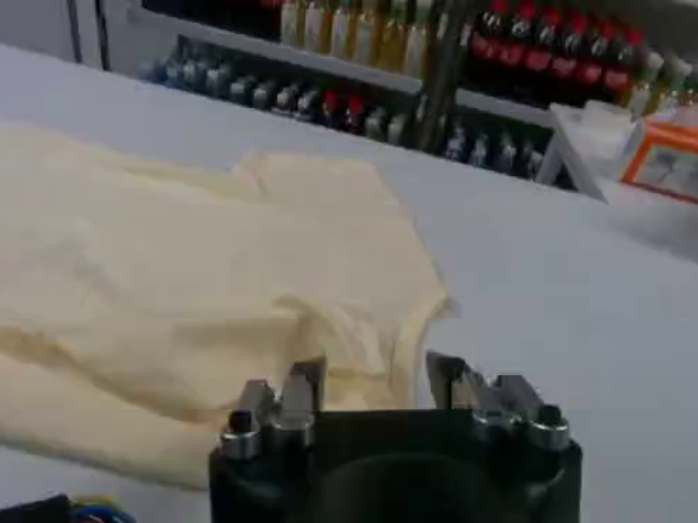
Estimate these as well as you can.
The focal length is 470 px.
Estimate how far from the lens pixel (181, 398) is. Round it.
about 0.3 m
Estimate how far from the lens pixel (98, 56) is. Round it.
about 2.1 m
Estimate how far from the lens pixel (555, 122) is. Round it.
about 1.1 m
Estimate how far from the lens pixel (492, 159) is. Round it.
about 1.4 m
